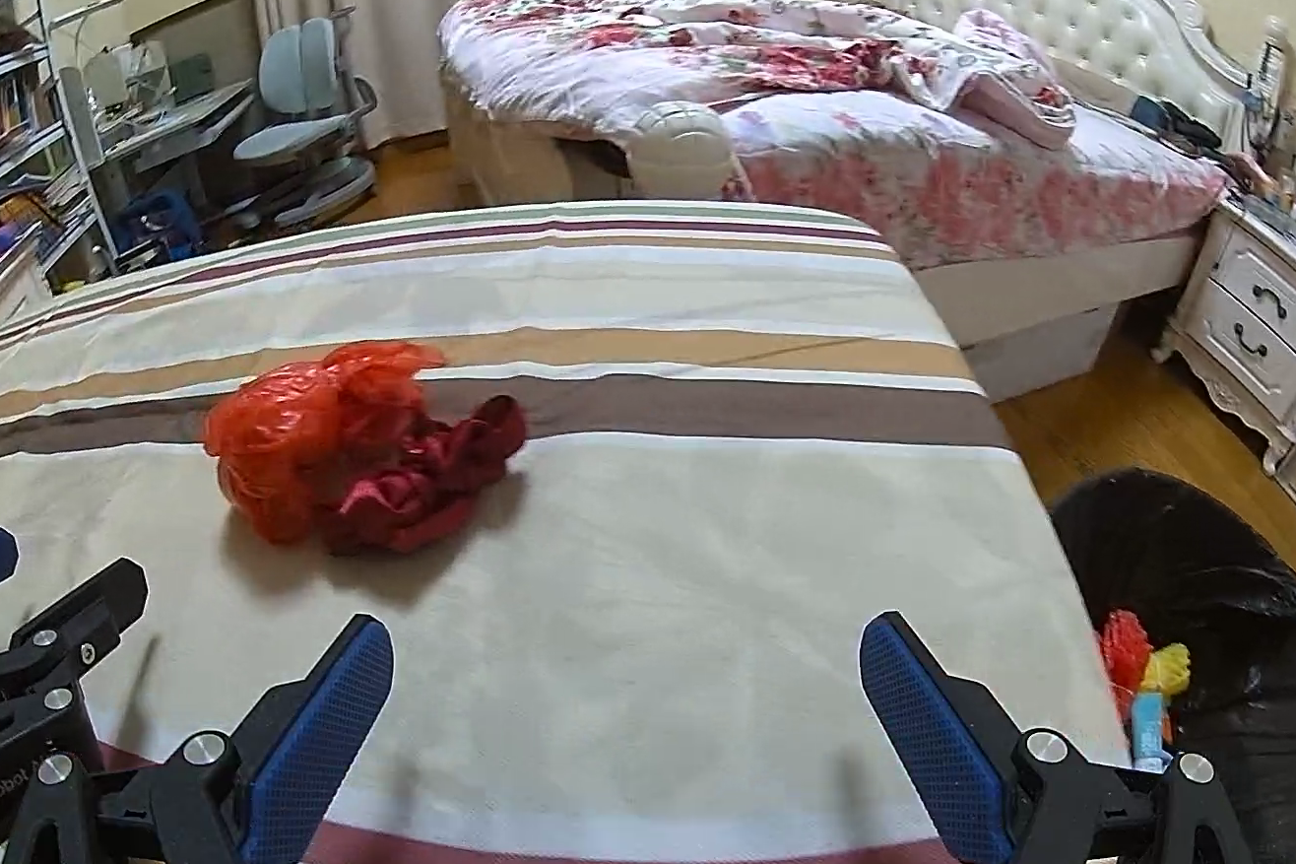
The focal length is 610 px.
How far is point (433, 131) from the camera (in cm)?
240.1
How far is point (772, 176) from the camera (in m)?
0.550
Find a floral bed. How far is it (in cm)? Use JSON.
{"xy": [825, 116], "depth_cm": 55.7}
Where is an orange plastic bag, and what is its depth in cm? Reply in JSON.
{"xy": [303, 436], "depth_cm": 14.5}
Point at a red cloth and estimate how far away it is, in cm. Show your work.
Pixel: (431, 481)
Edge pixels: (399, 451), (467, 521)
Size in pixels = √((467 - 399)² + (521 - 451)²) = 98 px
Actual size ≈ 2.7 cm
Distance from the camera = focal length × actual size / size in pixels = 610 × 2.7 / 98 = 16.8 cm
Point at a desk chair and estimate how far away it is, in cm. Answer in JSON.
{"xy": [303, 106], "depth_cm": 184.5}
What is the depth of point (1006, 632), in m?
0.138
